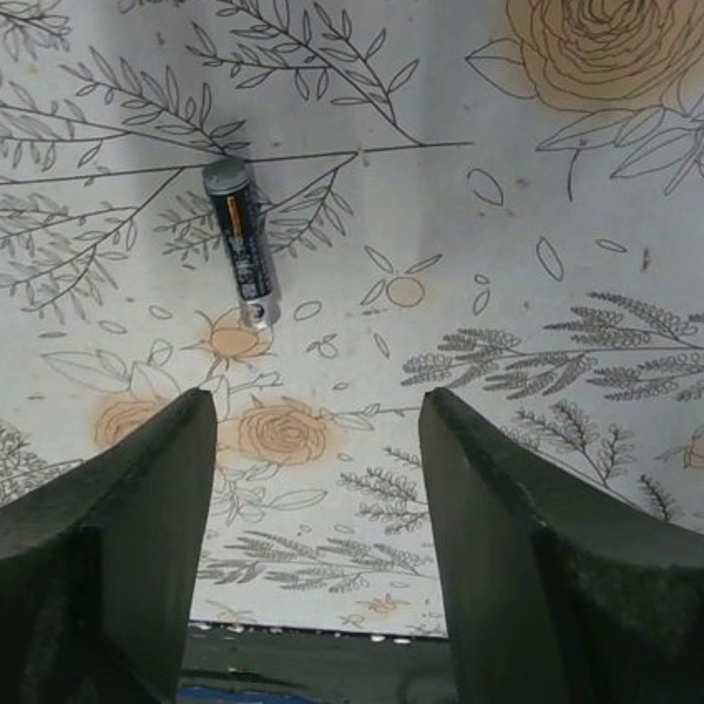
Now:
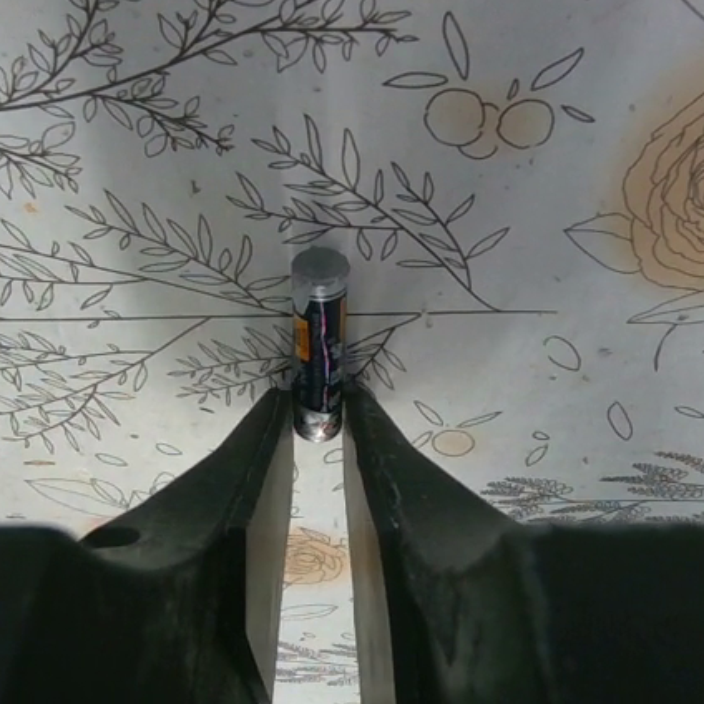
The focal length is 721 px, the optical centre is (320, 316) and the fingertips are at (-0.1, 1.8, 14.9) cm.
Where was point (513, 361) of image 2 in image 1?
[444, 197]
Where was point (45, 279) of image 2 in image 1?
[48, 139]
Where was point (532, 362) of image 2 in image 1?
[460, 198]
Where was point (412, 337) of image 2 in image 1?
[354, 177]
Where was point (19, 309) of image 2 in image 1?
[28, 171]
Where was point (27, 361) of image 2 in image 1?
[37, 224]
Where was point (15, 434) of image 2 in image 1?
[31, 303]
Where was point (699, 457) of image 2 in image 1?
[630, 297]
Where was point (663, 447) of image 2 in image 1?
[594, 287]
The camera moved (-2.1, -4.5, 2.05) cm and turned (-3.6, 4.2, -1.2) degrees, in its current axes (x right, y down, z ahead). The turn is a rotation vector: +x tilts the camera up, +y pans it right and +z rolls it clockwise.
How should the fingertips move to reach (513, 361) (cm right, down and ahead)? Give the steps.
In image 1: (444, 197)
Lens distortion: small
With the camera's turn undone = (444, 197) rotated by (3.6, -4.2, 1.2) degrees = (394, 153)
Shift in y = 153 - 361 = -208 px
Pixels from centre = 153 - 316 = -163 px
Depth = (focal length · move down - pixels from centre · move ahead) / shift = (721 · (-4.5) - (-163) · 2.05) / (-208) = (-3244.5 - (-334.15)) / (-208) = -2910.35 / (-208) = 14.0 cm
Right of the camera = (x - centre x) · depth / focal length = (513 - 320) · 14.0 / 721 = 3.7 cm
Down from the camera = (y - centre y) · depth / focal length = (361 - 316) · 14.0 / 721 = 0.9 cm
Offset = (right, down, depth) - fingertips = (3.7, 0.9, 14.0) - (-0.1, 1.8, 14.9) = (3.8, -0.9, -0.9) cm
Between the fingers? maybe
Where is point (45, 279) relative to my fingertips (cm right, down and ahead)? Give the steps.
In image 1: (48, 139)
Lens distortion: small
With the camera's turn undone = (48, 139) rotated by (3.6, -4.2, 1.2) degrees = (-15, 77)
Shift in y = 77 - 279 = -202 px
Pixels from centre = 77 - 316 = -239 px
Depth = (focal length · move down - pixels from centre · move ahead) / shift = (721 · (-4.5) - (-239) · 2.05) / (-202) = (-3244.5 - (-489.95)) / (-202) = -2754.55 / (-202) = 13.6 cm
Right of the camera = (x - centre x) · depth / focal length = (45 - 320) · 13.6 / 721 = -5.2 cm
Down from the camera = (y - centre y) · depth / focal length = (279 - 316) · 13.6 / 721 = -0.7 cm
Offset = (right, down, depth) - fingertips = (-5.2, -0.7, 13.6) - (-0.1, 1.8, 14.9) = (-5.1, -2.5, -1.3) cm
Between the fingers? no
